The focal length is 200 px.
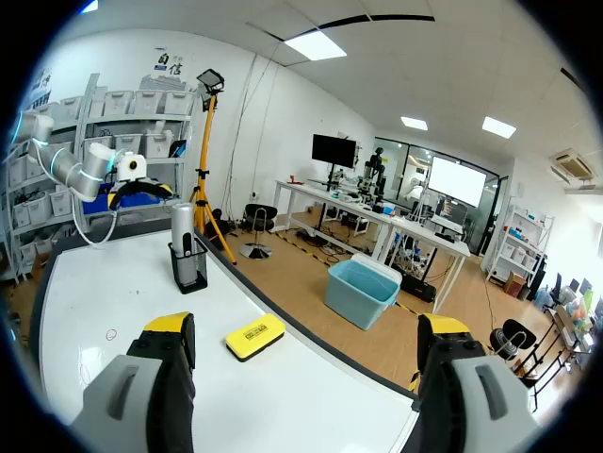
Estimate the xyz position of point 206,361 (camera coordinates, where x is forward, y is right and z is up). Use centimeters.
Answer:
(24.2, -16.3, -21.3)

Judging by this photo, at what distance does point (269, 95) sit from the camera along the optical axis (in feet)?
8.319

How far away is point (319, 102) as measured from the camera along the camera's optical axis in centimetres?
334.8

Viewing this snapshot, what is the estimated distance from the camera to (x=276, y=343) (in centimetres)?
32.1

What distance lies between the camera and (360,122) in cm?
461.8

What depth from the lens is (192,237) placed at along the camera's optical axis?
0.375 metres

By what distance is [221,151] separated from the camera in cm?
234.7

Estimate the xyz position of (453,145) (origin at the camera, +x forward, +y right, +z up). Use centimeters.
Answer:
(395.8, 403.3, 233.7)

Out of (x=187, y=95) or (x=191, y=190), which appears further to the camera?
(x=191, y=190)

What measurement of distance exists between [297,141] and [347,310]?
2.951 metres

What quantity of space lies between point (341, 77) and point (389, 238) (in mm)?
2910

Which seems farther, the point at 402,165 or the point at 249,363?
the point at 402,165

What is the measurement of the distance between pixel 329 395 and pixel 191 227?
40.7 cm

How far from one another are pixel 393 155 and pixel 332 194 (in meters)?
4.113

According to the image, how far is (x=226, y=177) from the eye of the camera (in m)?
2.548

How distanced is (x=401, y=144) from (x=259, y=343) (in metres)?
6.076

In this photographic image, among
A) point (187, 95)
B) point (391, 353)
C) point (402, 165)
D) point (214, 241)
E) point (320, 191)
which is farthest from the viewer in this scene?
point (402, 165)

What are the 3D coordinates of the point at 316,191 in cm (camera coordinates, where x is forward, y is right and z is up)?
(238.7, 11.7, 48.8)

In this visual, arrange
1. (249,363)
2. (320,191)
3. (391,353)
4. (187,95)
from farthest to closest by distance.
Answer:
1. (320,191)
2. (187,95)
3. (391,353)
4. (249,363)

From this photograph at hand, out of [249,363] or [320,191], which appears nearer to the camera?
[249,363]

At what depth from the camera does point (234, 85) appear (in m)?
2.047

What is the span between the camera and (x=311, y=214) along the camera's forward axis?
13.510 feet

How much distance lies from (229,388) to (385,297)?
1.542m
